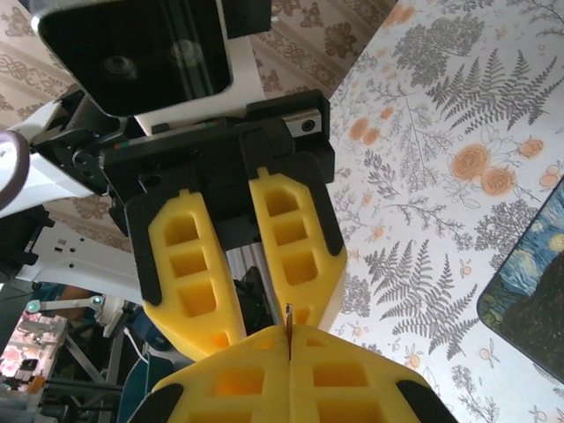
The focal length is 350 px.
am i right that the spot at 486,302 is further from camera than the spot at 181,218
Yes or no?
Answer:
Yes
am i right that the spot at 301,226 is further from camera than the spot at 120,289
Yes or no?
Answer:
No
am i right that the spot at 304,345 is further from camera than the spot at 130,289
Yes or no?
Answer:
No
how far apart the spot at 401,236 and the spot at 304,345
Answer:
Around 13.6 inches.
From this vantage point, how far off is the spot at 401,236?
Answer:
Roughly 15.7 inches from the viewpoint.
Find the distance between the spot at 301,226 and the spot at 130,289.
Answer:
roughly 15.6 inches
Calculate the distance from the spot at 181,218 to the spot at 120,289.
Answer:
~14.9 inches
